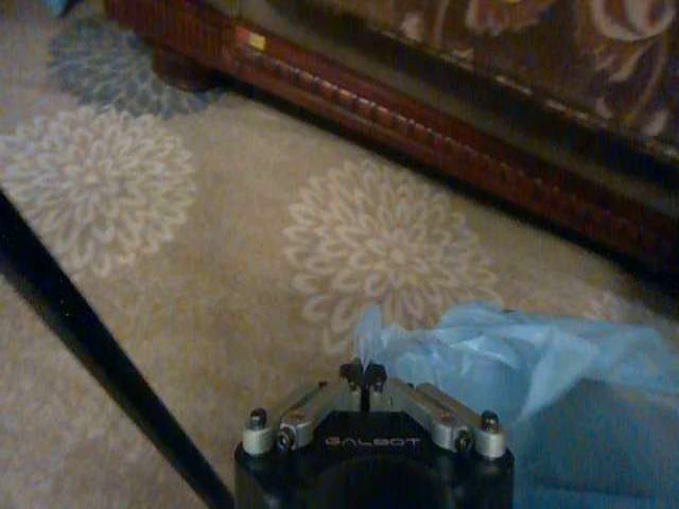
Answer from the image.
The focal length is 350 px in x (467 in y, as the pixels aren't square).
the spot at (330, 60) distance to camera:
0.68 m
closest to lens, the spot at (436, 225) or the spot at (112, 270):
The spot at (112, 270)
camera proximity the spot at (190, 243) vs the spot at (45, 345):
The spot at (45, 345)
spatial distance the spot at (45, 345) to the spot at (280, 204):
0.39 m
